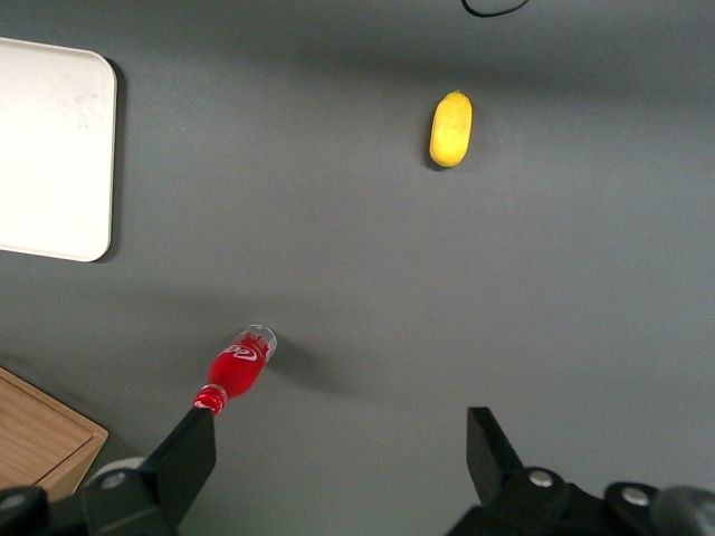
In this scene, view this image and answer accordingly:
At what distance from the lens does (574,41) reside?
21.03 inches

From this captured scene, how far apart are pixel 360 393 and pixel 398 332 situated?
10.6cm

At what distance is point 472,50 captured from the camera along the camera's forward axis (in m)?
0.536

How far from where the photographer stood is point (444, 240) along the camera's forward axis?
22.73 inches

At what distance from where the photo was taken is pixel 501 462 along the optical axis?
105mm

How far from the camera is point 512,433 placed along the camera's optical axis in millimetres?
625

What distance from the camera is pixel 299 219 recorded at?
574mm

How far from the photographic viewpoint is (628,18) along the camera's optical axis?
0.529m

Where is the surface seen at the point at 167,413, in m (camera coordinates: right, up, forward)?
(-0.286, -0.212, 0.624)

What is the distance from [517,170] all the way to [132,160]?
0.506 metres

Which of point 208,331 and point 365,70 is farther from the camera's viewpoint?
point 208,331

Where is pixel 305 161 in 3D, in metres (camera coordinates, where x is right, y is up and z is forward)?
(-0.074, 0.140, 0.561)

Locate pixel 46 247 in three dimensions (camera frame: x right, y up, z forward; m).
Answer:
(-0.431, 0.029, 0.581)

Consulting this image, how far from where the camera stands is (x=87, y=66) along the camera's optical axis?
54.0 centimetres

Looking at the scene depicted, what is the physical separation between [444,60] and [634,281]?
0.392m

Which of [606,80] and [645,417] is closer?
[606,80]

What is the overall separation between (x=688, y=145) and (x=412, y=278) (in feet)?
1.306

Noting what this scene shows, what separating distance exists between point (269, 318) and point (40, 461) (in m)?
0.328

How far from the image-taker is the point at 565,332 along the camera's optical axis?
599 millimetres

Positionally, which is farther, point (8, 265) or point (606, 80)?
point (8, 265)

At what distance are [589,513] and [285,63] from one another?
0.565 meters
